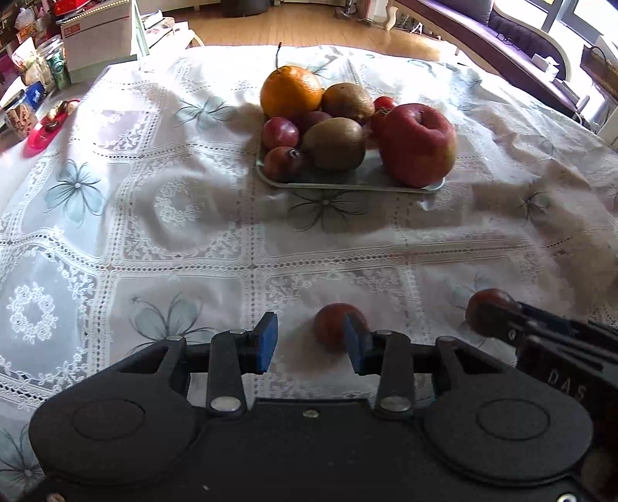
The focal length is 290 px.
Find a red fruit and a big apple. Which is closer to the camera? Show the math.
Red fruit: pixel (280, 131), depth ≈ 25.1 cm
Big apple: pixel (417, 141), depth ≈ 21.5 cm
Depths: 21.5 < 25.1
Closer: big apple
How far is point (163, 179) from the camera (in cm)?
23.6
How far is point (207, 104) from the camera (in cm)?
28.7
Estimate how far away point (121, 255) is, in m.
0.22
